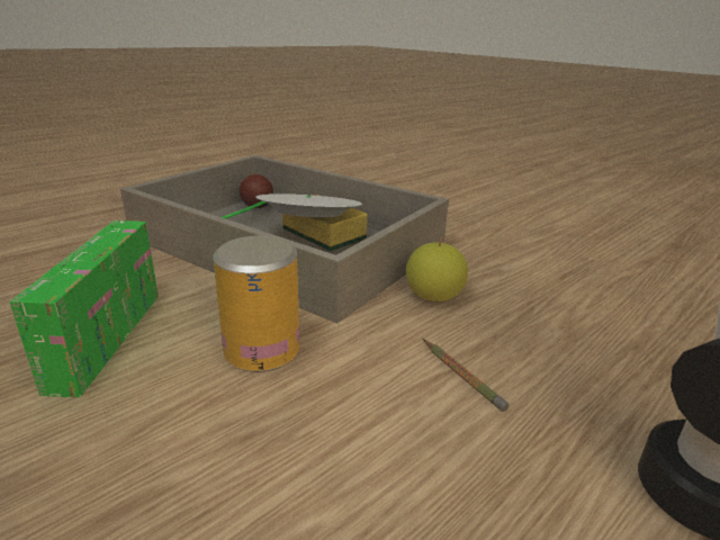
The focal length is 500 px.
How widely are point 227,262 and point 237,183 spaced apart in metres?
0.48

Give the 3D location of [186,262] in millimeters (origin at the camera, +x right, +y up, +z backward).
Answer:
(-231, 10, -671)

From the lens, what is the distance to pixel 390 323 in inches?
21.77

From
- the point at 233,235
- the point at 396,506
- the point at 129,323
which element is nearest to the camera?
the point at 396,506

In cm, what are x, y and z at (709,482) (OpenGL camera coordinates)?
(22.8, -13.8, -32.9)

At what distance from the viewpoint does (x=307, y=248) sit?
1.782 ft

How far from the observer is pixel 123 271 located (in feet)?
1.63

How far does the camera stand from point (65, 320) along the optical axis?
1.327 ft

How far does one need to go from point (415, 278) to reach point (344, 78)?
8.135 feet

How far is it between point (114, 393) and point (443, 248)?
363 mm

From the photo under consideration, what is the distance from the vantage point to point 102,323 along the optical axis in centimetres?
46.3

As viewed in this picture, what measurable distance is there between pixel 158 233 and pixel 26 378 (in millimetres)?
280

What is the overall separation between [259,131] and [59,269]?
3.564 feet

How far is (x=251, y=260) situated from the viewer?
431 millimetres

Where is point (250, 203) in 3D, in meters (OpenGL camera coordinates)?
(-0.181, 0.110, -0.830)

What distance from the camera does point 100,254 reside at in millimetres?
467

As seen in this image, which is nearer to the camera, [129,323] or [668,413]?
[668,413]

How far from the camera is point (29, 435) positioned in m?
0.39

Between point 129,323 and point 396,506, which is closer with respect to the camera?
point 396,506

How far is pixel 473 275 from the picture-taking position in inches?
26.20

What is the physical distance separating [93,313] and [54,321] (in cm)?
5.1

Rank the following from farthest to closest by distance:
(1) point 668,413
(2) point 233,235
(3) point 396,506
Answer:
(2) point 233,235, (1) point 668,413, (3) point 396,506
